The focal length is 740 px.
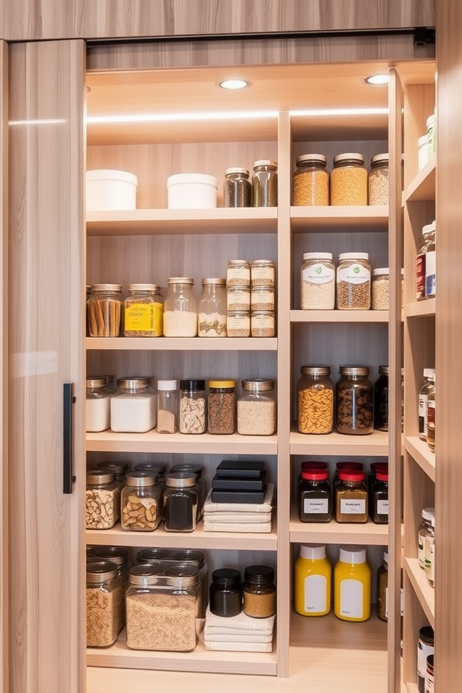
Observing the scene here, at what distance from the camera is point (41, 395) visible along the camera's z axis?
6.77ft

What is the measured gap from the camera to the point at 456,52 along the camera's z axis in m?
1.64

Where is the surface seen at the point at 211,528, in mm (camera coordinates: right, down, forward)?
(-67, 624, 2518)

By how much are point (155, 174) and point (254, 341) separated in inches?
33.5

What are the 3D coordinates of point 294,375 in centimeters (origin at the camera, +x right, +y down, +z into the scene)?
(24, 11, 287)

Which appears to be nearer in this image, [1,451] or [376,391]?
[1,451]

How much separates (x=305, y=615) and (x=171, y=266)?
1.44m

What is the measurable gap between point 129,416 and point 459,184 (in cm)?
143

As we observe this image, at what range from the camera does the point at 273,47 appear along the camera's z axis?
6.69ft

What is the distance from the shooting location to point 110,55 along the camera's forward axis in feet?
6.83

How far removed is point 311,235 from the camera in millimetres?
2863

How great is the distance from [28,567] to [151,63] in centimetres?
146

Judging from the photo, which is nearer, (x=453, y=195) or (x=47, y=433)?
(x=453, y=195)

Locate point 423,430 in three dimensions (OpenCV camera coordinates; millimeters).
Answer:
(578, 253, 2254)

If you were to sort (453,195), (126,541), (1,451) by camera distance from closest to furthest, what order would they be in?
(453,195) < (1,451) < (126,541)

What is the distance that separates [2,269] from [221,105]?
0.91m

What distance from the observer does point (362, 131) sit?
2687 millimetres

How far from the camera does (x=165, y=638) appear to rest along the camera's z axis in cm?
249

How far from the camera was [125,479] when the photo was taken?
2732 millimetres

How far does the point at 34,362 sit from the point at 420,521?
132cm

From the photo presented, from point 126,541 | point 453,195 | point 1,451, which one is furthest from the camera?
point 126,541

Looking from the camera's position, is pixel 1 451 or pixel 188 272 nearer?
pixel 1 451

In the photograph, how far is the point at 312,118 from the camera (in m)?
2.51
